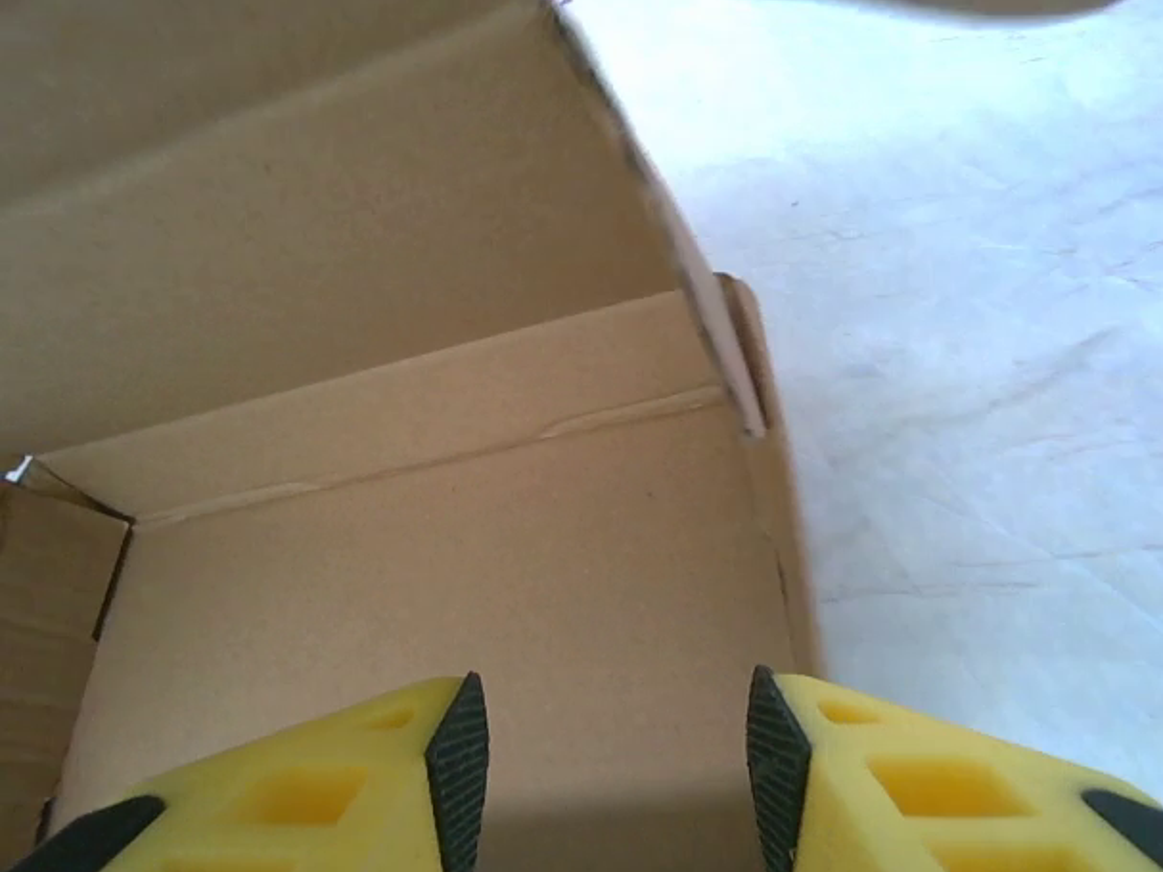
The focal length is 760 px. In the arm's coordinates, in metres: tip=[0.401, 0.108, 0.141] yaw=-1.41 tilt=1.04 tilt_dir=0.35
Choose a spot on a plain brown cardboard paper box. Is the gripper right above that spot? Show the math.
Plain brown cardboard paper box: pixel (372, 324)
Going straight down, the gripper lands at: (766, 810)
Offset right in the picture ≈ -0.086 m
Offset up in the picture ≈ 0.121 m
Picture right, in the arm's axes = (cos(yaw), sin(yaw)) = (cos(-1.41), sin(-1.41)) = (0.160, -0.987)
Picture up, in the arm's axes = (-sin(yaw), cos(yaw)) = (0.987, 0.160)
Move = offset right × picture right + offset up × picture up = -0.086 × (0.160, -0.987) + 0.121 × (0.987, 0.160) = (0.106, 0.104) m
New position = tip + move = (0.401, 0.108) + (0.106, 0.104) = (0.507, 0.212) m
Length of the move = √(0.106² + 0.104²) = 0.148 m
Lined up (within 0.02 m)? 0.148 ≥ 0.02, so no
